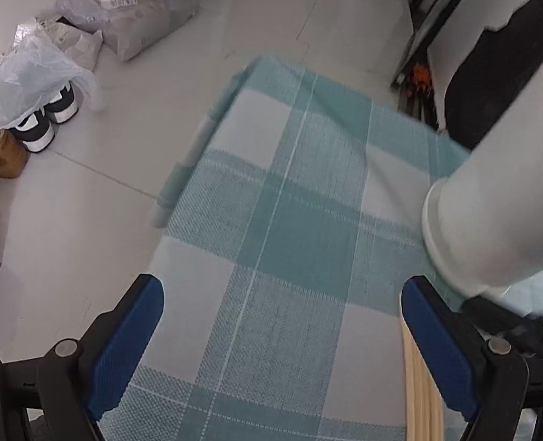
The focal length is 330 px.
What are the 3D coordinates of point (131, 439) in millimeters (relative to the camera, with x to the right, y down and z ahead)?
(-72, 114, 128)

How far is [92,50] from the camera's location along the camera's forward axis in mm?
722

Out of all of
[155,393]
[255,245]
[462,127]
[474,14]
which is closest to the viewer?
[155,393]

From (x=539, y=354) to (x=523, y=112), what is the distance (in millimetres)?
145

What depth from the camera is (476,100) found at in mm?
485

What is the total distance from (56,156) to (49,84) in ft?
0.538

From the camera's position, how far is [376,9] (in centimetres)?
142.3

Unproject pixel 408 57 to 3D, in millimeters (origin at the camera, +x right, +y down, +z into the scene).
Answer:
(495, -582, 995)

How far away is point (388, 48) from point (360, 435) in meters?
1.444

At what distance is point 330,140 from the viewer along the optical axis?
0.256 m

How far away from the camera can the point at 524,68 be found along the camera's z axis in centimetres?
35.8

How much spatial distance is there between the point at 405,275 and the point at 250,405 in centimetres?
13.9

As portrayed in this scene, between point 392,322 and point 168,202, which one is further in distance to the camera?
point 168,202

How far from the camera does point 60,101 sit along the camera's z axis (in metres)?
0.589

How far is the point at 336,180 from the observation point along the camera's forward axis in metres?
0.239

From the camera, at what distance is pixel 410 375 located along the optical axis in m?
0.185

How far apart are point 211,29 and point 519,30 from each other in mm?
916

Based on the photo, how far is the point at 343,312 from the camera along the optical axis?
0.195 metres

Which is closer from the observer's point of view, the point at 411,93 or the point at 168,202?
the point at 168,202

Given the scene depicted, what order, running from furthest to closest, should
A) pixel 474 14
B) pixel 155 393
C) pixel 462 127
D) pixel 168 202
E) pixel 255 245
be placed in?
pixel 474 14 > pixel 462 127 > pixel 168 202 > pixel 255 245 > pixel 155 393

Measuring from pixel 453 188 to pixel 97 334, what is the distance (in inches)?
9.12

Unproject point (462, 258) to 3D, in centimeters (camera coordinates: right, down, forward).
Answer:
(13.5, 3.0, 20.3)

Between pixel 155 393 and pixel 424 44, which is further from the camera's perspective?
pixel 424 44
